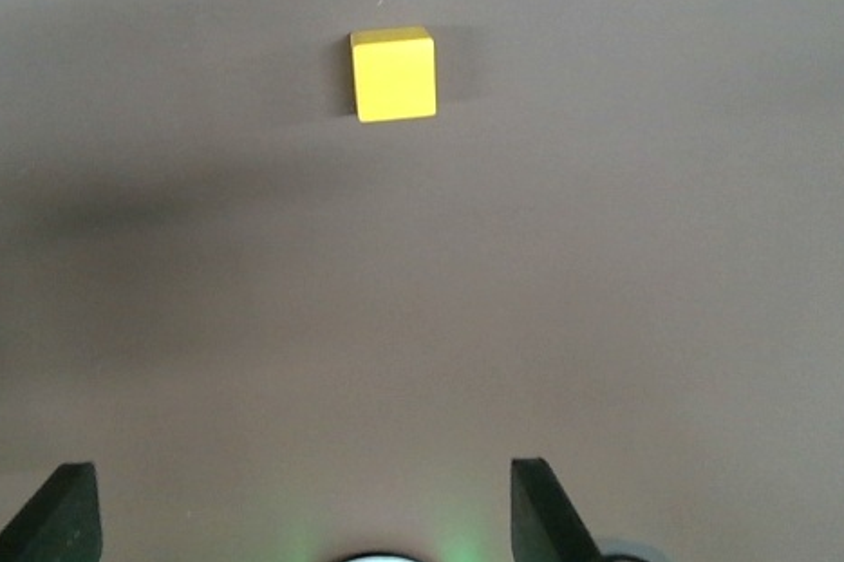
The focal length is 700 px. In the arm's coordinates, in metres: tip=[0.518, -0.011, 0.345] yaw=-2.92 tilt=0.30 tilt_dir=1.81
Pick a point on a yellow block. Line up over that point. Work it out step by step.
Yellow block: at (393, 60)
Going straight down, the gripper lands at: (326, 94)
Gap right in the picture: about 0.043 m
Gap up in the picture: about 0.032 m
Picture right, in the arm's axes = (cos(yaw), sin(yaw)) = (cos(-2.92), sin(-2.92)) = (-0.976, -0.220)
Picture up, in the arm's axes = (-sin(yaw), cos(yaw)) = (0.220, -0.976)
Move = gap right * picture right + gap up * picture up = 0.043 * (-0.976, -0.220) + 0.032 * (0.220, -0.976) = (-0.035, -0.041) m
Target = tip + move = (0.518, -0.011) + (-0.035, -0.041) = (0.483, -0.052) m
Distance to move = sqrt((-0.035)^2 + (-0.041)^2) = 0.054 m
Already lined up (within 0.02 m)? 0.054 >= 0.02, so no
